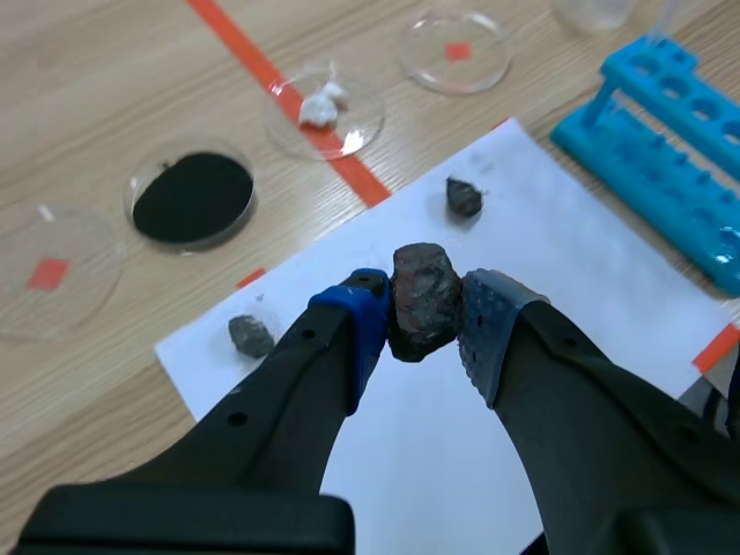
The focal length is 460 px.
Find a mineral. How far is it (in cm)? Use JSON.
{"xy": [423, 289], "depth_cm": 14.4}
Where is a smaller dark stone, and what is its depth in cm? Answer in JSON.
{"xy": [465, 195], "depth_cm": 29.3}
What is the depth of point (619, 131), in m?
0.317
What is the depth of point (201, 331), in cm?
27.0
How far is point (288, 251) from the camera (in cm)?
29.4
